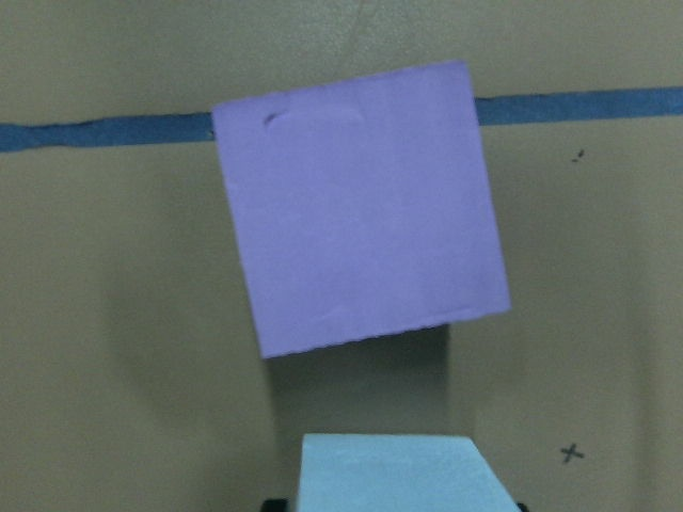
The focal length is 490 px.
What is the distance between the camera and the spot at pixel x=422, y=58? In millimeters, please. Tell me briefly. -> About 173 mm from the camera.
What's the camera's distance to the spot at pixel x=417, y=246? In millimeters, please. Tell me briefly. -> I'd say 116 mm.
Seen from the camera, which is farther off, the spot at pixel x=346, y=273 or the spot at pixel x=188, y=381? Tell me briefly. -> I think the spot at pixel x=188, y=381.
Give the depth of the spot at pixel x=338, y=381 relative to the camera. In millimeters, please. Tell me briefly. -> Estimated at 177 mm.
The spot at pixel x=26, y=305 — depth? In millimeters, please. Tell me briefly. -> 172 mm or so.
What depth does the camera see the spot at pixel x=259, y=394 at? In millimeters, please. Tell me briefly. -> Around 176 mm.
